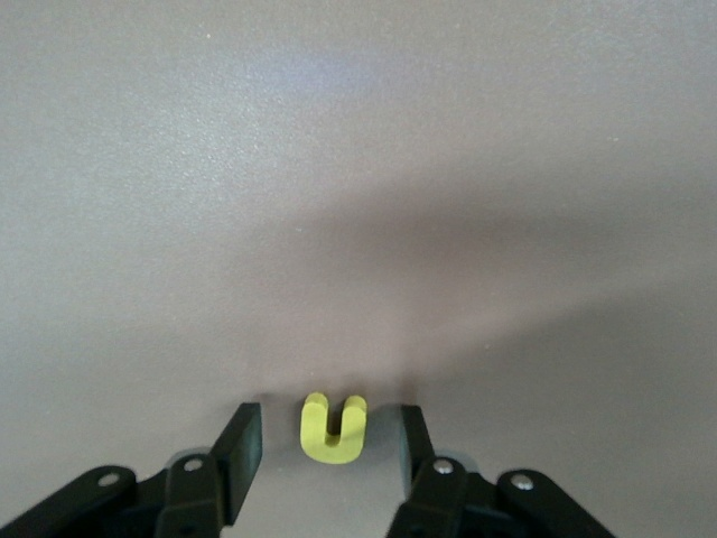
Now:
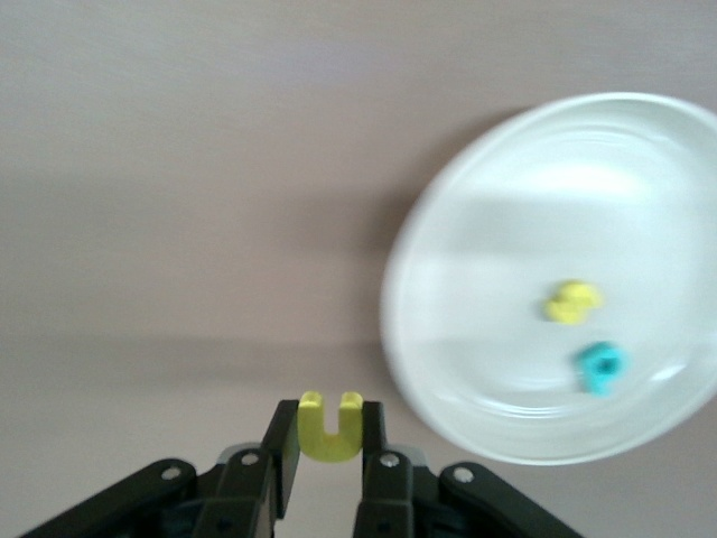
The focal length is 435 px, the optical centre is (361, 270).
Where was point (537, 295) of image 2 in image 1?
out of view
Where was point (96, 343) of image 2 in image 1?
[596, 293]
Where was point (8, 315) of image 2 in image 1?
[468, 286]
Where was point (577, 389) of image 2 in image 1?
out of view
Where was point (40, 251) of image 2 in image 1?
[503, 169]
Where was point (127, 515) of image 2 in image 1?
on the gripper
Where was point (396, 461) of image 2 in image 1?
on the gripper
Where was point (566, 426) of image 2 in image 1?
out of view
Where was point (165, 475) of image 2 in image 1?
on the gripper
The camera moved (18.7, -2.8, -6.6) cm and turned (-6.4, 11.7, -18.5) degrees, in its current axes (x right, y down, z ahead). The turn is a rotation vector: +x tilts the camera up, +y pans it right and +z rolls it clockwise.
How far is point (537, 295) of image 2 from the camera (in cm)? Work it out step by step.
Same point in image 1: out of view, so can't triangulate
Depth by eye ≈ 23.4 cm
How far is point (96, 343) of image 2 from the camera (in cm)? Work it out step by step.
Same point in image 1: (596, 293)
Lens distortion: small
Corrected for the turn = (596, 293) rotated by (6.4, -11.7, 18.5) degrees = (481, 299)
Parallax in x = 481 − 96 = 385 px
Pixels from centre = 481 − 361 = 120 px
Depth = (focal length × move right − pixels from centre × move ahead) ÷ parallax = (435 × 18.7 − 120 × (-6.6)) ÷ 385 = (8134.5 − (-792)) ÷ 385 = 8926.5 ÷ 385 = 23.2 cm
